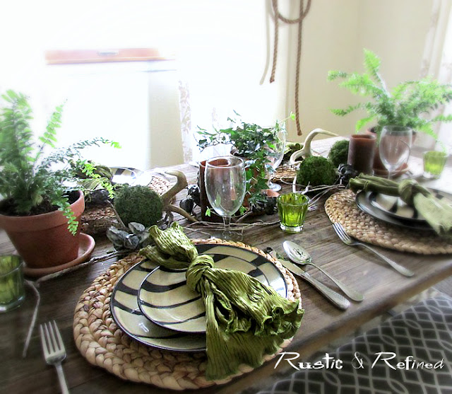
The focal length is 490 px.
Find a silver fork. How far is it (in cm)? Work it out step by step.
Position in the image: (356, 242)
Edges: (332, 227), (412, 275)
Apparent span = sqrt((412 - 332)**2 + (275 - 227)**2) = 93 px
True span ~ 18.8 cm
Depth = focal length * true span / apparent span = 490 * 18.8 / 93 = 99.1 cm
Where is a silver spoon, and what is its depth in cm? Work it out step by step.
Position in the image: (306, 259)
Edges: (282, 243), (361, 300)
Apparent span = sqrt((361 - 282)**2 + (300 - 243)**2) = 97 px
True span ~ 18.3 cm
Depth = focal length * true span / apparent span = 490 * 18.3 / 97 = 92.4 cm
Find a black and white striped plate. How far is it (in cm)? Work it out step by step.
Position in the image: (188, 303)
Edges: (142, 310), (270, 262)
Apparent span = sqrt((270 - 142)**2 + (310 - 262)**2) = 137 px
True span ~ 22.2 cm
Depth = focal length * true span / apparent span = 490 * 22.2 / 137 = 79.4 cm
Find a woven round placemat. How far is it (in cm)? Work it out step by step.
Position in the image: (137, 354)
Edges: (75, 339), (300, 305)
Apparent span = sqrt((300 - 75)**2 + (339 - 305)**2) = 228 px
True span ~ 32.8 cm
Depth = focal length * true span / apparent span = 490 * 32.8 / 228 = 70.5 cm
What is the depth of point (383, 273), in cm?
87.7
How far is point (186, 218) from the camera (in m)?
1.118
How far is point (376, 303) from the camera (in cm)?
79.8
